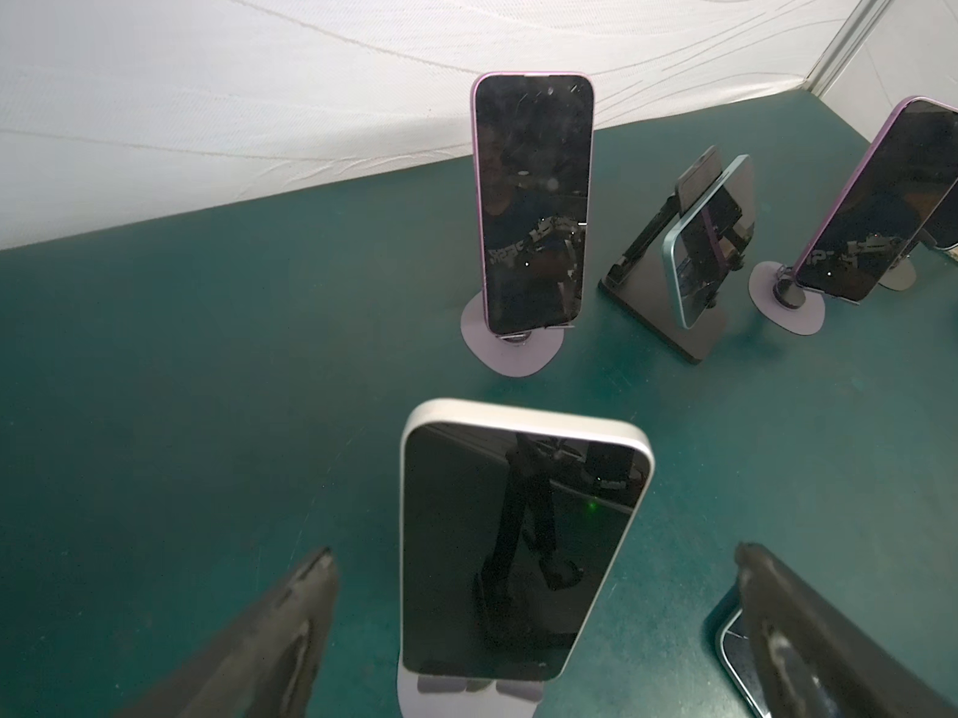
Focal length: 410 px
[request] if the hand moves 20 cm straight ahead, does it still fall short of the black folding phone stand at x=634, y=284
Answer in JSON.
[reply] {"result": true}
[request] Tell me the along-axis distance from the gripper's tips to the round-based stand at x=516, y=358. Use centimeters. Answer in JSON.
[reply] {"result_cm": 23.0}
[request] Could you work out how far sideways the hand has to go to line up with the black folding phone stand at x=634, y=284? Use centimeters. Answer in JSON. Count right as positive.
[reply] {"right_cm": 9.7}
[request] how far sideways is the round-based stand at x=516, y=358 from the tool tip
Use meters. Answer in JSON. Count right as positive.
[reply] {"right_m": -0.013}
